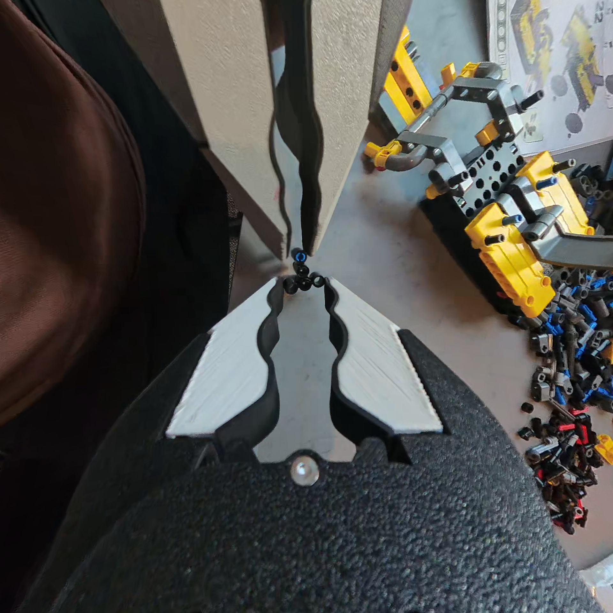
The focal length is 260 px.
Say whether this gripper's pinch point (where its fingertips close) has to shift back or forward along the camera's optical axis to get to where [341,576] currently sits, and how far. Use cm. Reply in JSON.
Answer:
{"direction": "back", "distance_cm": 11.4}

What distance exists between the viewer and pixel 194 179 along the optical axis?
264 millimetres

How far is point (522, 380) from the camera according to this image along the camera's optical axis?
0.669 feet

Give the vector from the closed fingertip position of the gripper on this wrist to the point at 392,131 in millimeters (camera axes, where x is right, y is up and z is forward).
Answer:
(52, 91, 1)

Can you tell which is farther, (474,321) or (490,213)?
(474,321)

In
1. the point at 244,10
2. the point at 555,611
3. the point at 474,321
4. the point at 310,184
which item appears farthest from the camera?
the point at 474,321

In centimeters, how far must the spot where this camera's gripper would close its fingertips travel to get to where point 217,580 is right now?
12.7

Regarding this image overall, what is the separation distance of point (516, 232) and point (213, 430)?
186mm

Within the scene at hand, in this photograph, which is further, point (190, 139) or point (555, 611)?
point (190, 139)

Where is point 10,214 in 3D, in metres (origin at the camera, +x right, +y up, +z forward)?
(-0.139, 0.043, 0.121)

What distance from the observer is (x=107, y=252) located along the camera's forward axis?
18.0 centimetres

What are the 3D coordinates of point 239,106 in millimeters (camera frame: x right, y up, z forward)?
(-21, 62, 80)

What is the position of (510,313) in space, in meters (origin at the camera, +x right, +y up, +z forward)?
(0.145, -0.005, 0.183)

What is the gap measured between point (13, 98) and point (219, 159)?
0.127 m

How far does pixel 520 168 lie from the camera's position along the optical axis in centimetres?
15.8

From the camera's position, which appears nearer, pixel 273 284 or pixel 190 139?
pixel 273 284

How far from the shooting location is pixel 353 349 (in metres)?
0.087

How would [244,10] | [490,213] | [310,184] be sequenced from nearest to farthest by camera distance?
[244,10], [310,184], [490,213]

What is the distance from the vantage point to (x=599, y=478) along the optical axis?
0.230 metres

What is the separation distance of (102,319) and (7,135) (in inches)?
4.57

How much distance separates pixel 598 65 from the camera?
192 mm

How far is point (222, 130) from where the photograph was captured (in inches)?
3.22

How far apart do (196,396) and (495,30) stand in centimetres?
27.5

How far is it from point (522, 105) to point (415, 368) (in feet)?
0.549

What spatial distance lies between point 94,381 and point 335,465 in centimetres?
25.0

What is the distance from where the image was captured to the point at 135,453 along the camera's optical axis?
58mm

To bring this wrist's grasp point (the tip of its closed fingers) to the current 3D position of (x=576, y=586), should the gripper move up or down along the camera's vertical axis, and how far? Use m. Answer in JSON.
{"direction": "down", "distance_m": 0.059}
